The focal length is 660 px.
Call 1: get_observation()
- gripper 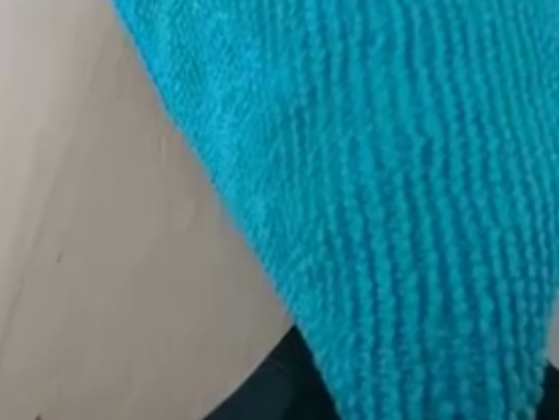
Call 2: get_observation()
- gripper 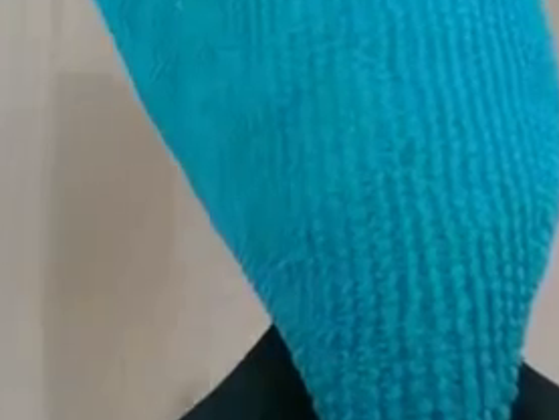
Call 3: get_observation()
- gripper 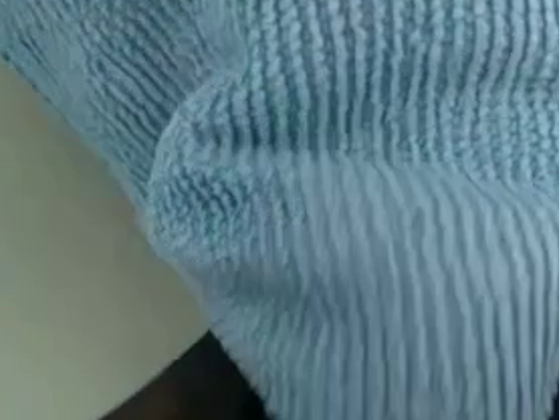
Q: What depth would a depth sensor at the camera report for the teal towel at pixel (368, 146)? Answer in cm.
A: 7.3cm
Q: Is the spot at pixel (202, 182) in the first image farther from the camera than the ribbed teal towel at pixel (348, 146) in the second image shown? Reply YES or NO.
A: YES
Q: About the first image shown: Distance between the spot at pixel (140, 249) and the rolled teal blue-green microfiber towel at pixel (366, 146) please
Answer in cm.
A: 5.4cm
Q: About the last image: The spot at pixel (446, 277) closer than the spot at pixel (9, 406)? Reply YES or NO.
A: YES
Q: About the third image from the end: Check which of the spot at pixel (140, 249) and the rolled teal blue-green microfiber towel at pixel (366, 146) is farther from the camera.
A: the spot at pixel (140, 249)
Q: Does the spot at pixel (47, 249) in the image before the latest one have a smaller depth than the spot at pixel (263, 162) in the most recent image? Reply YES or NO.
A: NO
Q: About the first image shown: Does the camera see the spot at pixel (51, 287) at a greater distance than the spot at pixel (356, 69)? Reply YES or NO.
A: YES
